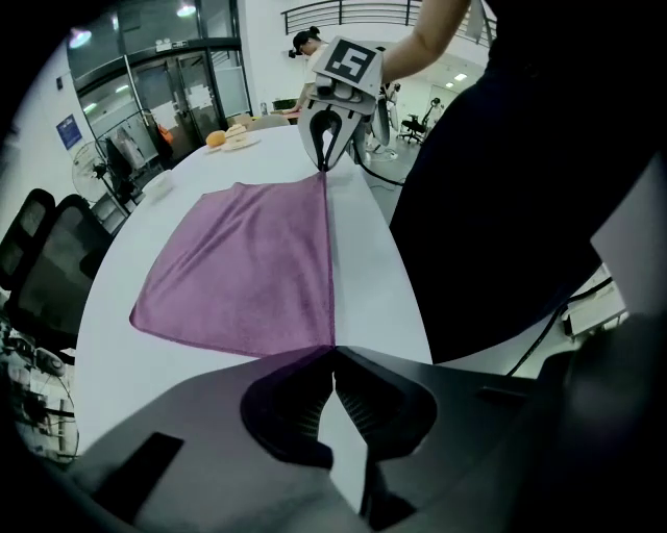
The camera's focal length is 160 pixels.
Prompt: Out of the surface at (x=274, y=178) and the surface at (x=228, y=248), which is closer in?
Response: the surface at (x=228, y=248)

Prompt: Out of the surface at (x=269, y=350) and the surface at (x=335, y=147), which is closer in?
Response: the surface at (x=269, y=350)

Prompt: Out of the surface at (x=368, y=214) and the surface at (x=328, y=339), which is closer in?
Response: the surface at (x=328, y=339)

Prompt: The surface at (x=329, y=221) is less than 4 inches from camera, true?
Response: no

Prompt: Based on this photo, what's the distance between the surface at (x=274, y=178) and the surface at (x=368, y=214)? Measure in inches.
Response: ~8 inches

